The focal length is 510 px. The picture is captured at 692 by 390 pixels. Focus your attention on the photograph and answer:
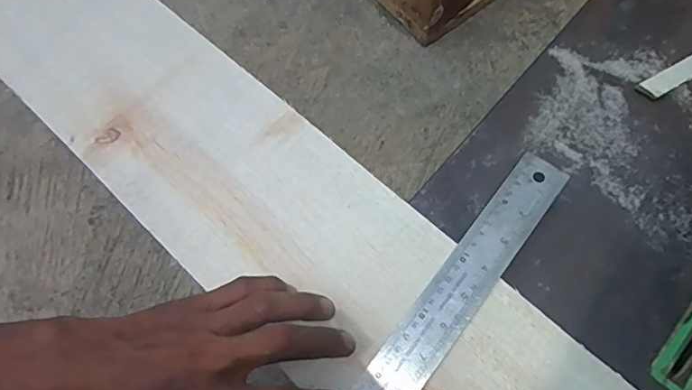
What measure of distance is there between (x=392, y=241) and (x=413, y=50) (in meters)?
0.450

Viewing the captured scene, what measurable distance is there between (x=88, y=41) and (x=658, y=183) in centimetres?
49.7

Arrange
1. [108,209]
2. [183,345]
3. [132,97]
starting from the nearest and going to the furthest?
[183,345] < [132,97] < [108,209]

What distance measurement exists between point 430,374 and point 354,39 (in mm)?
545

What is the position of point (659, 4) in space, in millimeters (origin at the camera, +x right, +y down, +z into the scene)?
(282, -172, 460)

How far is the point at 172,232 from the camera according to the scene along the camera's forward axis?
395 mm

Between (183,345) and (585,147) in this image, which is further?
(585,147)

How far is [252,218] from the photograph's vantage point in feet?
1.298

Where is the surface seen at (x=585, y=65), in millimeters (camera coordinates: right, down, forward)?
(207, -112, 443)

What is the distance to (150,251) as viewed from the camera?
654mm

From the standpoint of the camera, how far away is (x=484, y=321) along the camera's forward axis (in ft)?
1.162

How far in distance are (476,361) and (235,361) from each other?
15.9cm

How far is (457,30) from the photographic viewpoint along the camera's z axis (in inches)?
29.83

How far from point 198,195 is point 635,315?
13.25 inches

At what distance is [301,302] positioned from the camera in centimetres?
32.7

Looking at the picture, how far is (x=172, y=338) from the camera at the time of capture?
12.20 inches

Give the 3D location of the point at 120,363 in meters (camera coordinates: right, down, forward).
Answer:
(-0.131, 0.098, 0.300)

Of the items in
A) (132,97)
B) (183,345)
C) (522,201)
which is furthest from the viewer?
(132,97)

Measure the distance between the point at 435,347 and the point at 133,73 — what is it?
13.31 inches

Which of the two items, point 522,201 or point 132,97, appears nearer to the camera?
point 522,201

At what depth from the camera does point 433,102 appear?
2.351ft

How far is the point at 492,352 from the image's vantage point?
0.346 meters
